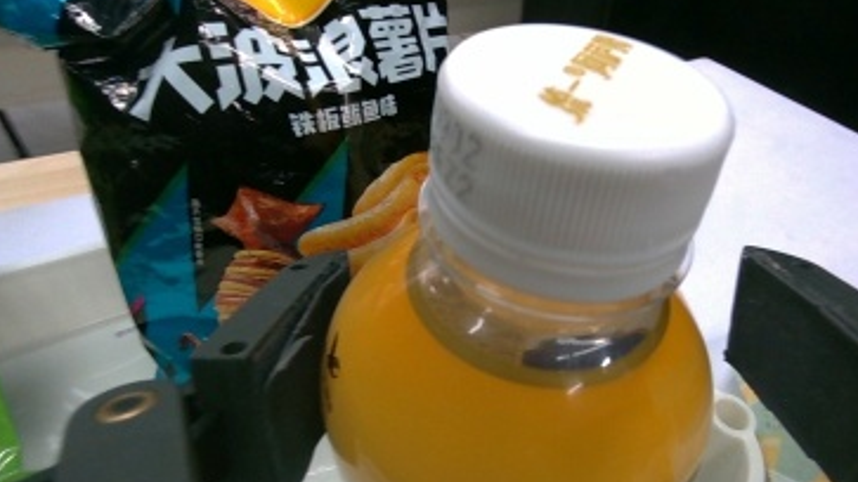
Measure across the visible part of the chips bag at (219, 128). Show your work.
Physical size ≈ 12.1 cm
Endpoints: (92, 188), (445, 23)
Size in pixels = √((445 - 92)² + (188 - 23)²) = 390 px
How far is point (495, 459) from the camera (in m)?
0.06
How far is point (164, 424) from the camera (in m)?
0.06
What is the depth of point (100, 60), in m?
0.13
